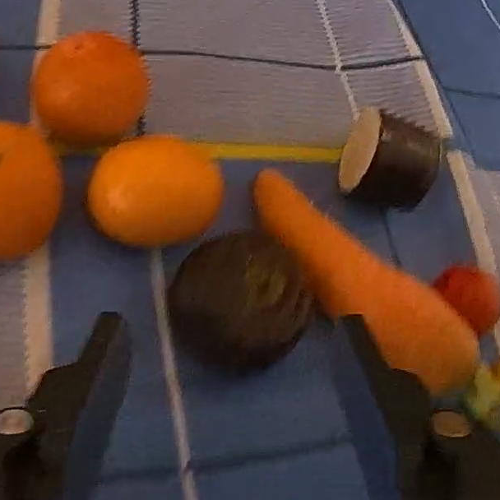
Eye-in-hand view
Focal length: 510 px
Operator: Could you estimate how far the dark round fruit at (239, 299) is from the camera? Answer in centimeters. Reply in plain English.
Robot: From the viewpoint of this photo, the dark round fruit at (239, 299) is 14.0 cm away.
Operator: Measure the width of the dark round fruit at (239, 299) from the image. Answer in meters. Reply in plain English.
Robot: The estimated width of the dark round fruit at (239, 299) is 0.040 m.
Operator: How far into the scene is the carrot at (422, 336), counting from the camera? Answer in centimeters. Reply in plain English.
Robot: The carrot at (422, 336) lies at roughly 14.8 cm from the camera.
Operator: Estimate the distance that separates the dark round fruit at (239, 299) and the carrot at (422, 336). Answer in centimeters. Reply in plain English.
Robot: Taking depth into account, the dark round fruit at (239, 299) and the carrot at (422, 336) are 6.1 cm apart.
